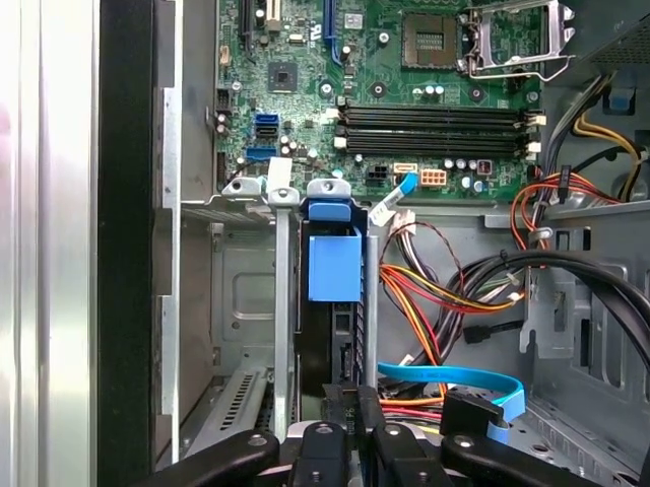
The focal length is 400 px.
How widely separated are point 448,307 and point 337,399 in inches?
4.76

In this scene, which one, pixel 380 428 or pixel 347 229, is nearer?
pixel 380 428

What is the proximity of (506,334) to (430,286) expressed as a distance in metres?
0.117

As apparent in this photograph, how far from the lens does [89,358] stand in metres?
0.313

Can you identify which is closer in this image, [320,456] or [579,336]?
[320,456]

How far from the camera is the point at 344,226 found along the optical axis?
0.162 meters

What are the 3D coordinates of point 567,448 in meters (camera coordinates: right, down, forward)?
(0.131, 0.108, 0.215)

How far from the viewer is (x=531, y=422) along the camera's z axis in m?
0.250

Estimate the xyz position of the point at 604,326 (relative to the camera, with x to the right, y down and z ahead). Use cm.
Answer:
(20.6, 5.7, 29.3)

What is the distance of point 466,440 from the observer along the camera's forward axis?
102 mm

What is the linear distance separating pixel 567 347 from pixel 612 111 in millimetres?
195

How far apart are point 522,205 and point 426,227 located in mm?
70

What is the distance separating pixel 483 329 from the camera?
31.6cm

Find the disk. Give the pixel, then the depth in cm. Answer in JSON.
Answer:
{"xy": [334, 305], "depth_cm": 16.4}

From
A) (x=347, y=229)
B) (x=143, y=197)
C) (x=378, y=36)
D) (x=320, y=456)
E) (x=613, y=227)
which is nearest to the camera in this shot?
(x=320, y=456)

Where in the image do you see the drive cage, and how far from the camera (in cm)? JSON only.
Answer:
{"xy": [245, 294], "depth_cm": 31.2}

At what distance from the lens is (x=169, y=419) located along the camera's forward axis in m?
0.149

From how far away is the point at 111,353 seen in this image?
140mm

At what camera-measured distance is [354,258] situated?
16.0 cm
